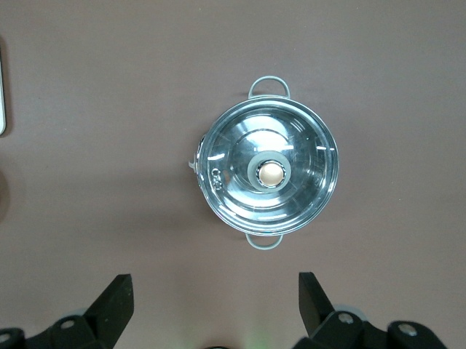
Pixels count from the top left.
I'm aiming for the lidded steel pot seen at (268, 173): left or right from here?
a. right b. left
a.
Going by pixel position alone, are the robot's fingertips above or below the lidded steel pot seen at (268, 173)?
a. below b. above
a.
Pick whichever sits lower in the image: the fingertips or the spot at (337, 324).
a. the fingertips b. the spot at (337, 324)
b.
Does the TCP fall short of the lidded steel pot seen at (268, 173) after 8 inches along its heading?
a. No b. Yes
b.
